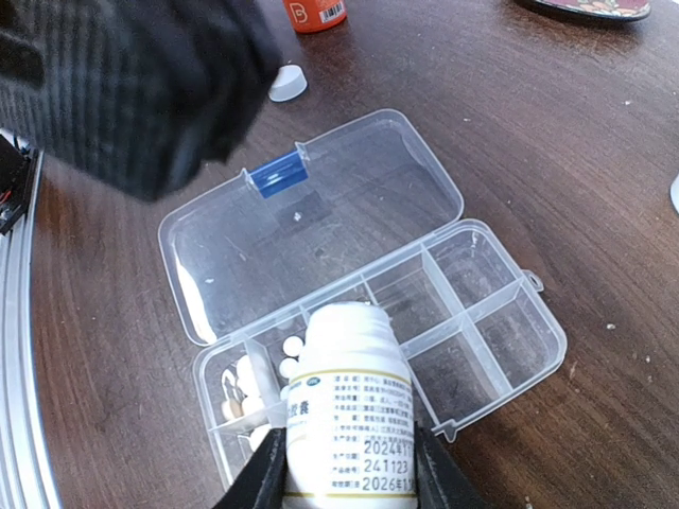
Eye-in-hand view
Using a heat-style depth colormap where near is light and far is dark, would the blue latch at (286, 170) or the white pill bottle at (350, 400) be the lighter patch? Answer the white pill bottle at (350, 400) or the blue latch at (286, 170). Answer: the white pill bottle
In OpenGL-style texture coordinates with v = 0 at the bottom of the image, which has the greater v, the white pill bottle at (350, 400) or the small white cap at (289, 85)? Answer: the small white cap
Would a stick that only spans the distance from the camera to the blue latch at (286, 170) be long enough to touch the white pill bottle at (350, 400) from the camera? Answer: yes
